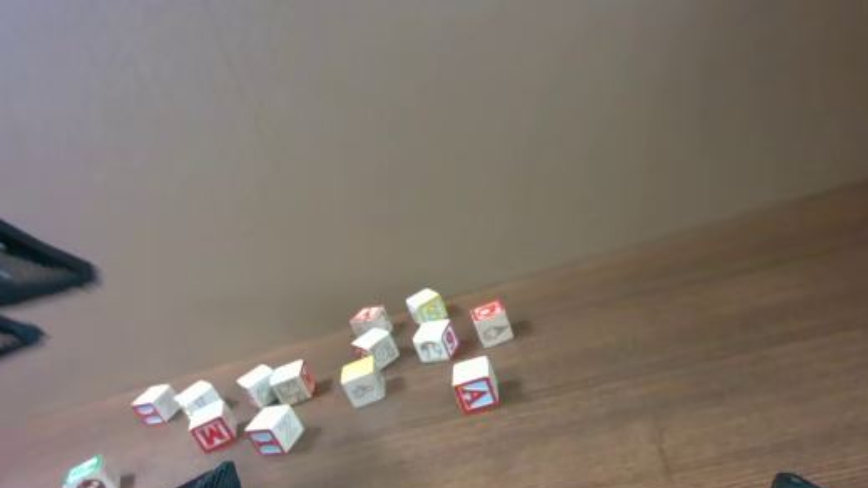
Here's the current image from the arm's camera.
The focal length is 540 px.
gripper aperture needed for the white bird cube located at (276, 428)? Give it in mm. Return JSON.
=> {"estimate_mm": 43}
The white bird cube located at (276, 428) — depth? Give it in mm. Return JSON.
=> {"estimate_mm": 451}
